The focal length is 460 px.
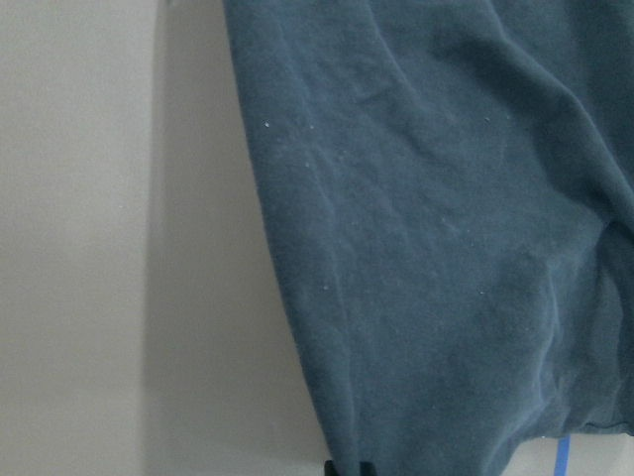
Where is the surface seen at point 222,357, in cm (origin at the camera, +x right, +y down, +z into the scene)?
(-4.0, 4.9, 19.2)

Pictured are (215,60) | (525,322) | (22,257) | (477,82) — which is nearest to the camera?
(22,257)

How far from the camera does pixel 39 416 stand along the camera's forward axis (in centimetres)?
16.7

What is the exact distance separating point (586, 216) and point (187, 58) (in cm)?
21.9

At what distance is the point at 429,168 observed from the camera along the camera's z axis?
217 mm

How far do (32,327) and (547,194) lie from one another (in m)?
0.246

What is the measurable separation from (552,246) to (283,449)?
16.5cm

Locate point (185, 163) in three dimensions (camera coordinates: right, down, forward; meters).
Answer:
(-0.053, -0.031, 0.184)

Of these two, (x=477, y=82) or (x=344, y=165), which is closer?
(x=344, y=165)

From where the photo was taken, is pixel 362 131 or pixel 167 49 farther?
pixel 362 131

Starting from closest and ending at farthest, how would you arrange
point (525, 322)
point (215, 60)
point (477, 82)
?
point (215, 60)
point (525, 322)
point (477, 82)

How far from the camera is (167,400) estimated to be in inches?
7.25

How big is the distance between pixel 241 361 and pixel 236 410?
21mm

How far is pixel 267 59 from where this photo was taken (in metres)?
0.185

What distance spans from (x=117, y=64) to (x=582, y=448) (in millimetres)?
316

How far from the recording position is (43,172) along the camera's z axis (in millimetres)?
165

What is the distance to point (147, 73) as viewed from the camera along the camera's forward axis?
0.177m

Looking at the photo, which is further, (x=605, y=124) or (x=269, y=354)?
(x=605, y=124)

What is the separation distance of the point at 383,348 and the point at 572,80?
0.193m

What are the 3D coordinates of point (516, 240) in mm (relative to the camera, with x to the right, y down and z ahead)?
(99, 0, 230)

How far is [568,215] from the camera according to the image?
247mm

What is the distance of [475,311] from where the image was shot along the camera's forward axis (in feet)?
0.691

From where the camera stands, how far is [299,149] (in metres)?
0.185
